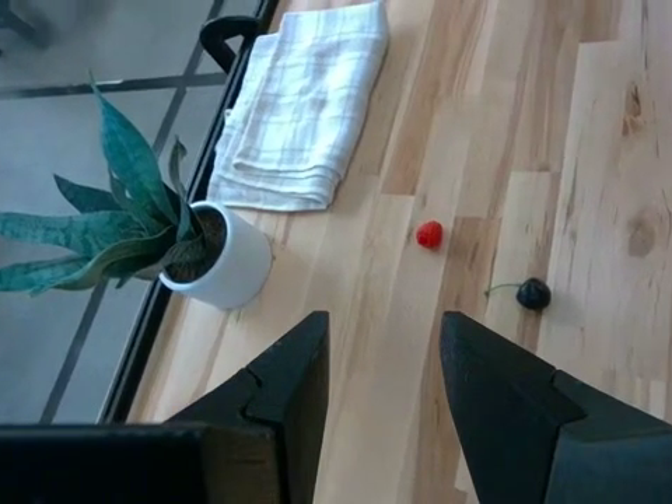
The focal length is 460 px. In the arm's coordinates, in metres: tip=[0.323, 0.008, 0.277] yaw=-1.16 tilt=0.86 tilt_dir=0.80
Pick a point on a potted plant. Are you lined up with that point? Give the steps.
Potted plant: pixel (167, 240)
Spot straight below the gripper: (516, 423)
Offset right in the picture ≈ -0.251 m
Offset up in the picture ≈ 0.147 m
Picture right, in the arm's axes = (cos(yaw), sin(yaw)) = (cos(-1.16), sin(-1.16)) = (0.399, -0.917)
Picture up, in the arm's axes = (-sin(yaw), cos(yaw)) = (0.917, 0.399)
Move = offset right * picture right + offset up * picture up = -0.251 * (0.399, -0.917) + 0.147 * (0.917, 0.399) = (0.035, 0.289) m
New position = tip + move = (0.323, 0.008) + (0.035, 0.289) = (0.358, 0.297) m
Distance to move = sqrt(0.035^2 + 0.289^2) = 0.291 m
Lined up (within 0.02 m)? 0.291 >= 0.02, so no
